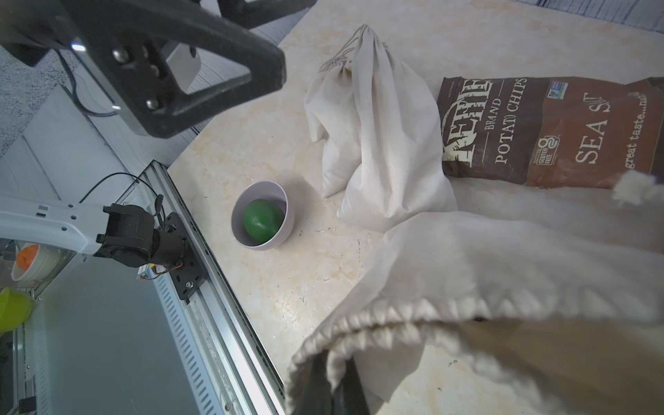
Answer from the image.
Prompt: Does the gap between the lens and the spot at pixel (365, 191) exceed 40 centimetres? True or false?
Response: False.

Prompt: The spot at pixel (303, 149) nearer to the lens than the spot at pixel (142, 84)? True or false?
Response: False.

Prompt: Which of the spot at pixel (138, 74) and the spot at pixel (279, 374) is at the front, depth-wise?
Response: spot at pixel (138, 74)

